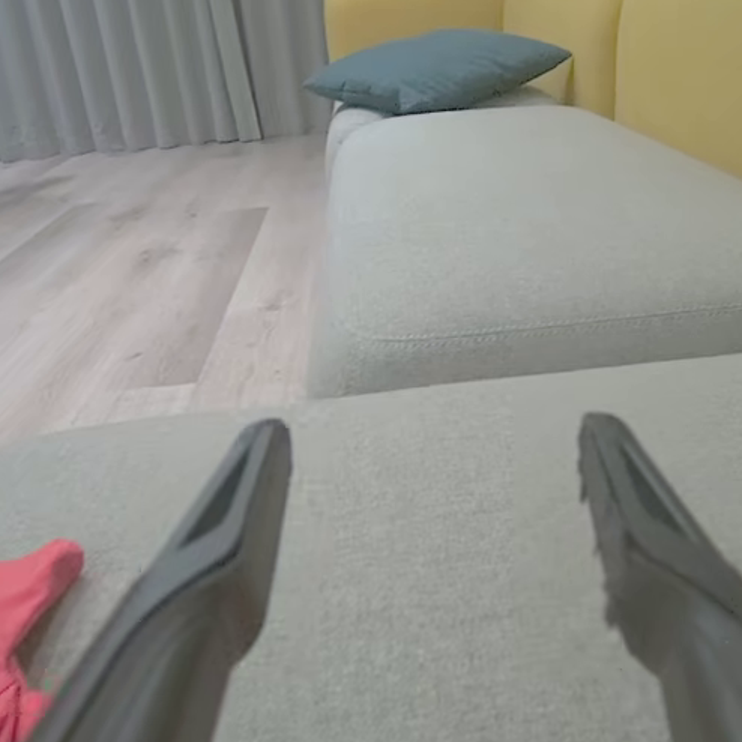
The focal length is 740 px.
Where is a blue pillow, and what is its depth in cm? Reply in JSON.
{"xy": [439, 71], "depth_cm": 162.7}
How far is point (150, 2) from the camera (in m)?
3.339
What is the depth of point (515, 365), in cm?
61.7
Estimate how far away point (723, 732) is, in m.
0.064
